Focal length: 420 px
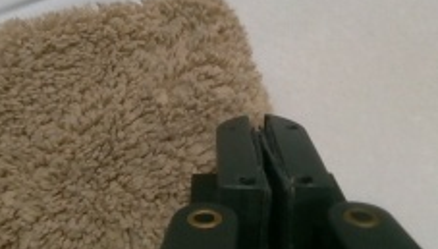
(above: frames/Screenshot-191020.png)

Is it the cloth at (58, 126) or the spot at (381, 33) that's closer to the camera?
The cloth at (58, 126).
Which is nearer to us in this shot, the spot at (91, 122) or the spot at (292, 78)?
The spot at (91, 122).
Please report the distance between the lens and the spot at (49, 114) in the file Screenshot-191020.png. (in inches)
Approximately 5.2 inches.
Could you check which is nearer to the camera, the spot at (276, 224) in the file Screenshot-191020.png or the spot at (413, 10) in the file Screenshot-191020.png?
The spot at (276, 224) in the file Screenshot-191020.png.
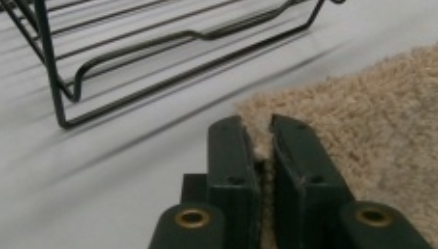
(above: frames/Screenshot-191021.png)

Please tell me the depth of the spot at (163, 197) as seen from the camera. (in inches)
Approximately 8.1 inches.
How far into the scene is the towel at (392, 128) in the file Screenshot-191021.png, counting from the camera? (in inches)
Approximately 4.9 inches.
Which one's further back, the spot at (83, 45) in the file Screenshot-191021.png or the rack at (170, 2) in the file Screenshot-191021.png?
The rack at (170, 2) in the file Screenshot-191021.png.
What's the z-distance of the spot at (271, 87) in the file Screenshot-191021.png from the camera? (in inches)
Approximately 10.6 inches.
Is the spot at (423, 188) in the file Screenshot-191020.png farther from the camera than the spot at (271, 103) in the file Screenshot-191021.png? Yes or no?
Yes.
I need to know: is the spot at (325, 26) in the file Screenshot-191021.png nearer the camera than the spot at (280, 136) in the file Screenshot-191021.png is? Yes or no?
No.
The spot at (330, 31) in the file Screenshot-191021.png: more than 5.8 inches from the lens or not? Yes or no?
Yes.
